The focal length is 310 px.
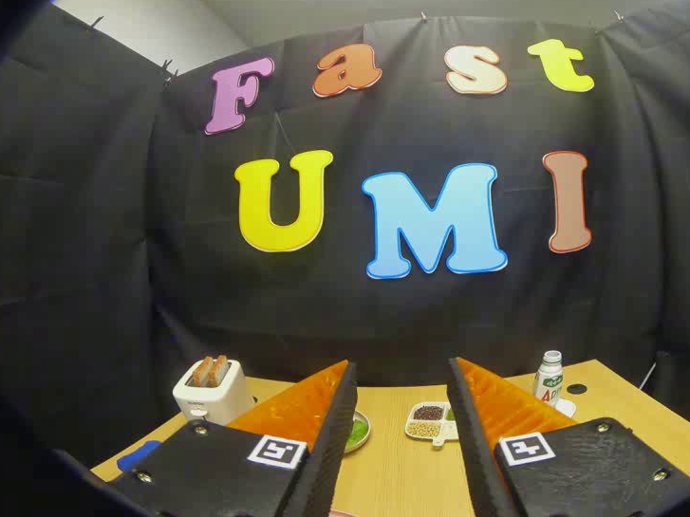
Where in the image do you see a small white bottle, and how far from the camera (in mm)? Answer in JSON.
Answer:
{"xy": [548, 378], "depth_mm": 461}

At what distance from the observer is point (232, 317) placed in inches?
34.81

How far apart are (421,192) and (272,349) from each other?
651 millimetres

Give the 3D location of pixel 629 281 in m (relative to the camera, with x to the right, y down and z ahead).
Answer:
(0.800, 0.094, 0.613)

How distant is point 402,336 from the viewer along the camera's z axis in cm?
77.7

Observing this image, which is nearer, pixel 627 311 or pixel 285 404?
pixel 285 404

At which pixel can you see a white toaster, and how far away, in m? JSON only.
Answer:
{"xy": [213, 395], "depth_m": 0.502}

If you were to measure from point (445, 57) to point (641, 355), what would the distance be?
4.125 ft

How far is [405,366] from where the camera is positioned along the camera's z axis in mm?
782

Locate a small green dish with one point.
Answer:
(357, 431)

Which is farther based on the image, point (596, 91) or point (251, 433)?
point (596, 91)

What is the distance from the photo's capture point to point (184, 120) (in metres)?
0.931

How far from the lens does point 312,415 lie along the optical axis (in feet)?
0.323

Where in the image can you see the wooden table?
(407, 480)

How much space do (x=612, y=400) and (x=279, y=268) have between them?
0.929m

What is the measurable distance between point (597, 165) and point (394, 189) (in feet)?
1.972

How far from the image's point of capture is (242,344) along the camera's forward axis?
884mm

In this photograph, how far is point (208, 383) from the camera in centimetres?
54.6

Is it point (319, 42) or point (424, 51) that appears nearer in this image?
point (424, 51)

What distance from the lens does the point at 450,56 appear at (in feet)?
2.325

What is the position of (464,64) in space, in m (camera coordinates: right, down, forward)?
(0.324, -0.661, 0.701)
